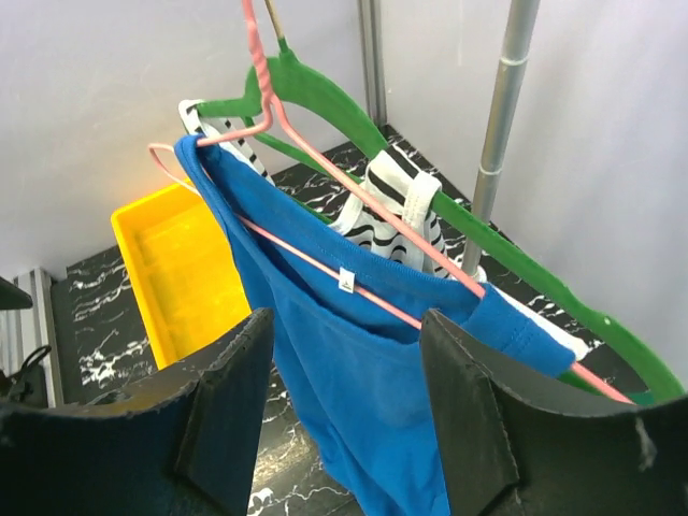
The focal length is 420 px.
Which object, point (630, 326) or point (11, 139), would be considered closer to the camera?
point (630, 326)

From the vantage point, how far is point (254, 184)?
0.941 ft

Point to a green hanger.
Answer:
(323,91)

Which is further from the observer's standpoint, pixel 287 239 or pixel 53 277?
pixel 53 277

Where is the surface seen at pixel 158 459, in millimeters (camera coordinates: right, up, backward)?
(-28, -29, -62)

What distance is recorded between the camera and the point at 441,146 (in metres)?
0.76

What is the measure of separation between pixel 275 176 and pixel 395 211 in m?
0.69

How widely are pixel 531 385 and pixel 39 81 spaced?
2.418ft

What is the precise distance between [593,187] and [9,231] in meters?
0.89

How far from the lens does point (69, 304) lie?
72.2 cm

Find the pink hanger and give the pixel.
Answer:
(256, 48)

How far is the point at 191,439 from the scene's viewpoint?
0.07 metres

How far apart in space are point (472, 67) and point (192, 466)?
62.7 cm

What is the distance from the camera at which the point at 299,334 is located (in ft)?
1.22

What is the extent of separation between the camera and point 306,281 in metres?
0.31

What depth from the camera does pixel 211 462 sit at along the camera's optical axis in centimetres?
8.5

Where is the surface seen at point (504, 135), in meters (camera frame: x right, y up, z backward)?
(0.151, 0.122, -0.405)

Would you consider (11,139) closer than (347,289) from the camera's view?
No

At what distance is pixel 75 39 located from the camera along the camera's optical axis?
56.8 cm
